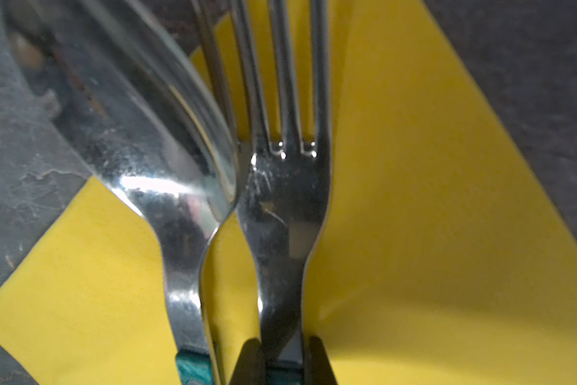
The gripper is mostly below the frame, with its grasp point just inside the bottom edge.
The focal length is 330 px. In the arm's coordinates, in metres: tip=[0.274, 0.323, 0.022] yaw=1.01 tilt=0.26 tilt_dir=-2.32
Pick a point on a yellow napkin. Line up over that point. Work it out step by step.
Yellow napkin: pixel (499, 377)
Where the gripper would land: (281, 362)
Offset right in the picture ≈ 0.059 m
Offset up in the picture ≈ 0.002 m
Picture right, in the arm's axes = (cos(yaw), sin(yaw)) = (cos(1.01), sin(1.01)) = (0.532, 0.847)
Picture up, in the arm's axes = (-sin(yaw), cos(yaw)) = (-0.847, 0.532)
Move = offset right · picture right + offset up · picture up = 0.059 · (0.532, 0.847) + 0.002 · (-0.847, 0.532) = (0.030, 0.051) m
Target = tip + move = (0.274, 0.323) + (0.030, 0.051) = (0.304, 0.374) m
Distance to move = √(0.030² + 0.051²) = 0.059 m
Lined up before the move (within 0.02 m)? 0.059 ≥ 0.02, so no
